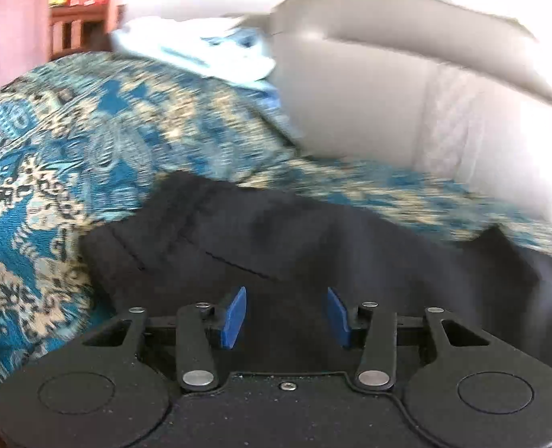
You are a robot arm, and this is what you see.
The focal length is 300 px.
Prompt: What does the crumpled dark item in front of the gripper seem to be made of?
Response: It seems to be made of woven fabric.

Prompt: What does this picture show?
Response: It shows a gripper facing a crumpled black cloth item on a bed or sofa with a blue patterned cover and a pale padded back.

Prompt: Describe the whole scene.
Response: A dark piece of cloth or clothing lies crumpled on a blue and cream patterned cover, in front of a pale padded backrest. A bundle of white and light blue fabric sits further back, near some reddish-brown wooden furniture. A black gripper with two blue-tipped fingers reaches in from the bottom edge.

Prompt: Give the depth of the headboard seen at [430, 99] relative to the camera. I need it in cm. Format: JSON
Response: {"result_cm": 43}

